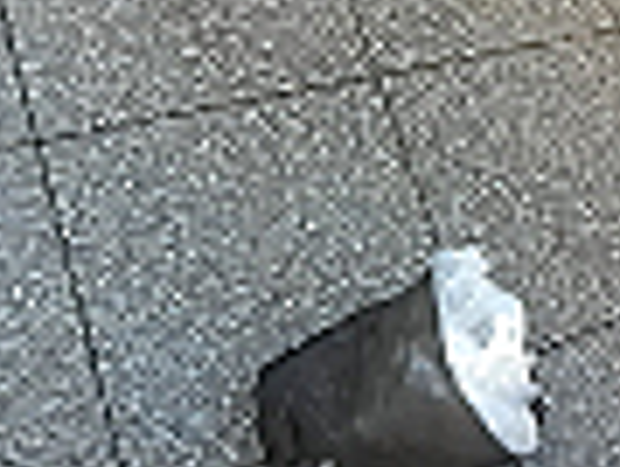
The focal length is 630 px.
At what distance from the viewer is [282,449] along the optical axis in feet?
2.935

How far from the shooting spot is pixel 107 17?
1044 mm

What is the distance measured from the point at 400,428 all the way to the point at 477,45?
77.7 centimetres

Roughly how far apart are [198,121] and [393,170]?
0.321m

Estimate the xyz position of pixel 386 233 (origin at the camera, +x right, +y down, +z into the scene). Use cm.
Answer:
(12.6, 0.0, 103.0)

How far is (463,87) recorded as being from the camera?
1.137 meters

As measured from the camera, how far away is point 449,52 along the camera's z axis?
1150 millimetres

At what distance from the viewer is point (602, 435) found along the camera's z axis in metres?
1.030

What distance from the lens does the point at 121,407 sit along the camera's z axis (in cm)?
91.5

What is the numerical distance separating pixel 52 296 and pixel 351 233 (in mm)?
428

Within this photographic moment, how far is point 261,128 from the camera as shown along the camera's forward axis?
1039 mm

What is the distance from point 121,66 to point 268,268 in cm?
38.4

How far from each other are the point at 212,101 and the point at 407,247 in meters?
0.389

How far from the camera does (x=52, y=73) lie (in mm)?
1006

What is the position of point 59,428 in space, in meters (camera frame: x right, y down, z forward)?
(-0.319, 0.253, 0.900)

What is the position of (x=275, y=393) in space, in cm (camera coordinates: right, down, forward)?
(-4.5, 22.6, 92.2)

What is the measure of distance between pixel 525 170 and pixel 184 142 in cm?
59.3

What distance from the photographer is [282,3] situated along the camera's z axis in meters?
1.099
